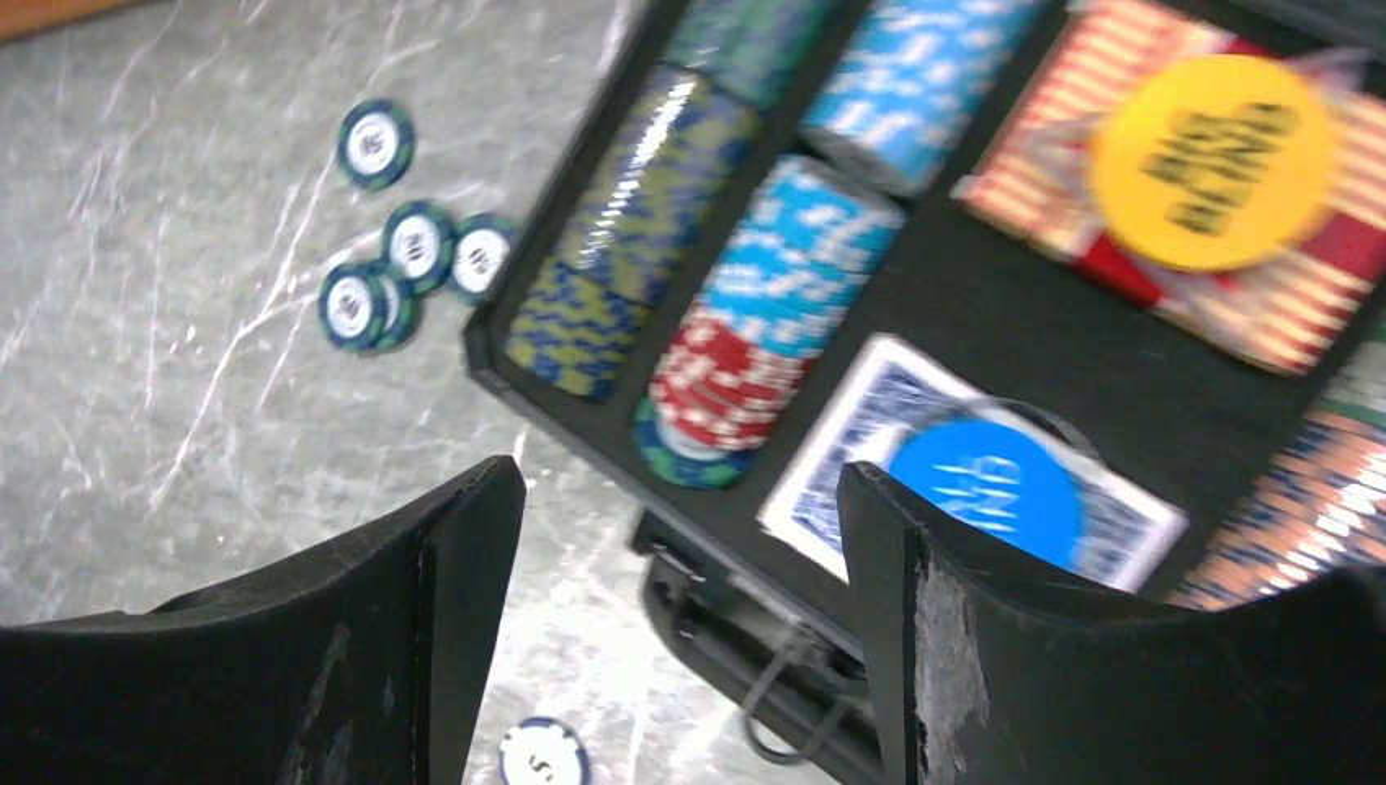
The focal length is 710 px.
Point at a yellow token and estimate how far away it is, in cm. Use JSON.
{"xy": [1215, 146], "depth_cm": 16.2}
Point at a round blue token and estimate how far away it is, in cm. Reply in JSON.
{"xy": [970, 465], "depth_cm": 17.9}
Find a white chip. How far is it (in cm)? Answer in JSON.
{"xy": [541, 748], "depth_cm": 29.6}
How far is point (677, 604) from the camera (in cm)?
24.6
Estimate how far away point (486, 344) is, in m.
0.245
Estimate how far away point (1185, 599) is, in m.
0.183
